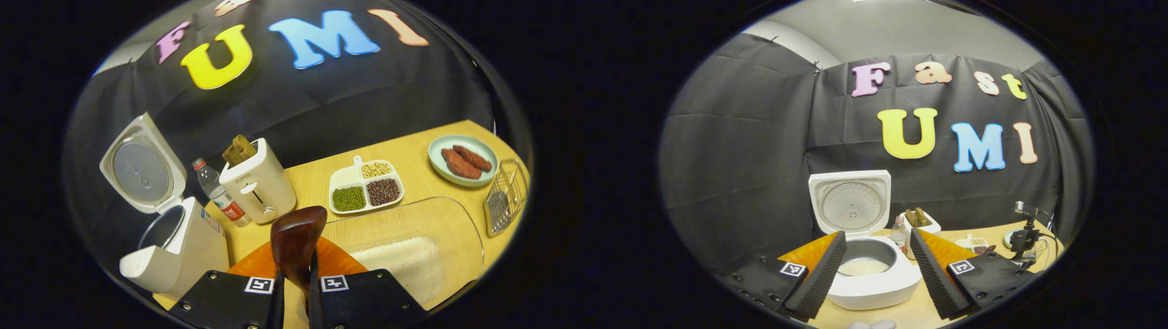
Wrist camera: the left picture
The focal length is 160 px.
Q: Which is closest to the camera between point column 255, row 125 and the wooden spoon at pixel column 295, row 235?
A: The nearer one is the wooden spoon at pixel column 295, row 235.
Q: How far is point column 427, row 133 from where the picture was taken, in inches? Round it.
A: 15 in or so.
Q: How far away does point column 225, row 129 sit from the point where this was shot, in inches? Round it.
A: About 23 in.
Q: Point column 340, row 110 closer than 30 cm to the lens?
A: No
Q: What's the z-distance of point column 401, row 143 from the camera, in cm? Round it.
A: It's roughly 40 cm from the lens.
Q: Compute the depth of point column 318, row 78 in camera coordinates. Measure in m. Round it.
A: I'd say 0.45 m.
